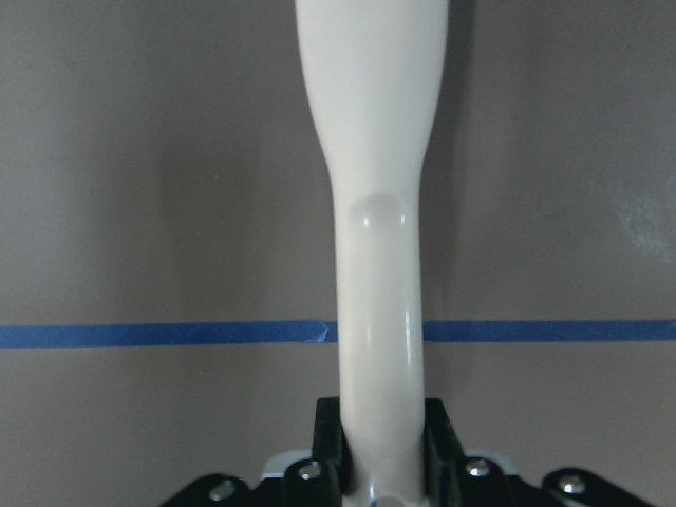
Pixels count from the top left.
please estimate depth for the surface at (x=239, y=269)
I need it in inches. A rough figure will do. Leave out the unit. 8
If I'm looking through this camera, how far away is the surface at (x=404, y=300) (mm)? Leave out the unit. 121
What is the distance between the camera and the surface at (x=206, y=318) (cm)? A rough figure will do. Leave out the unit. 20
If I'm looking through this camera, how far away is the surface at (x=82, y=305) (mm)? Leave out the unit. 196
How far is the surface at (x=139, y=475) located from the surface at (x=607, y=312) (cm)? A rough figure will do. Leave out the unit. 22
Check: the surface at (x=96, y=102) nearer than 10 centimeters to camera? No.
